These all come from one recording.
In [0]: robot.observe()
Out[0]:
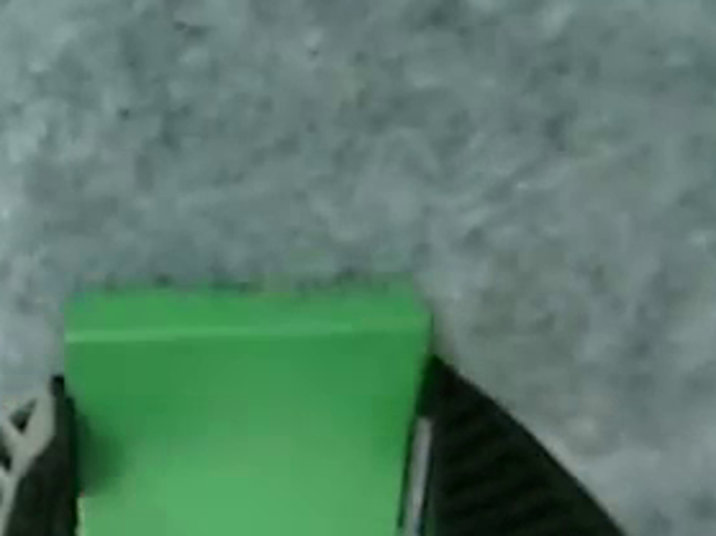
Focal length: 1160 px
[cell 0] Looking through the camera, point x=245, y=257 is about 10.9cm away.
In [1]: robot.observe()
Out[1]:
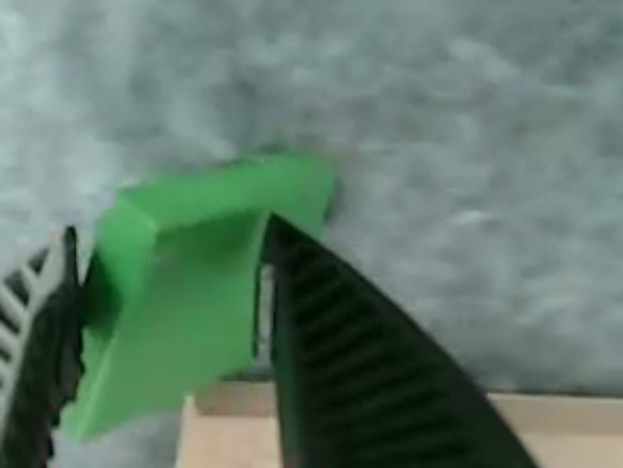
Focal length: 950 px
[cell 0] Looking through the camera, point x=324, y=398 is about 11.4cm away.
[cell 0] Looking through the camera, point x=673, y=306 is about 11.7cm away.
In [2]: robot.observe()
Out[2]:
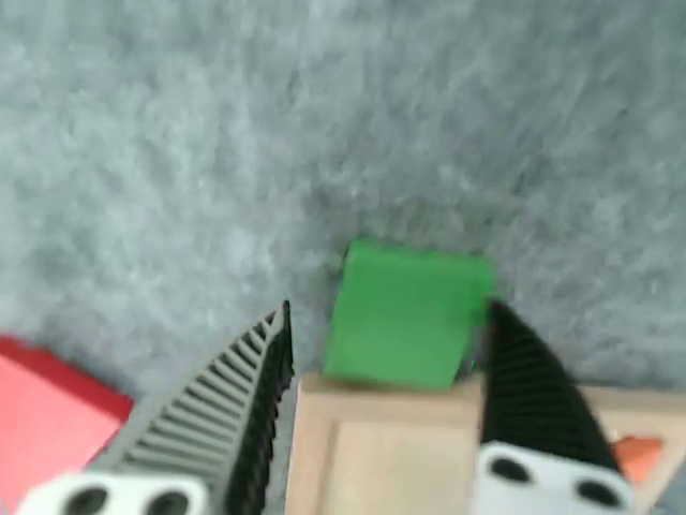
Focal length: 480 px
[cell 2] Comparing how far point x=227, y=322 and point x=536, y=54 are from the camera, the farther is point x=227, y=322.
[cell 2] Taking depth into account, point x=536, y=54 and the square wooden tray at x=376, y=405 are 9.7cm apart.
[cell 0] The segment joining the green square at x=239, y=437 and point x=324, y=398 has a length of 1.0cm.
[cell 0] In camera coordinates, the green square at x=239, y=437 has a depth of 11.5cm.
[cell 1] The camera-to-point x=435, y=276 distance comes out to 15.6cm.
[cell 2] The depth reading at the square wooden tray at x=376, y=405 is 13.7cm.
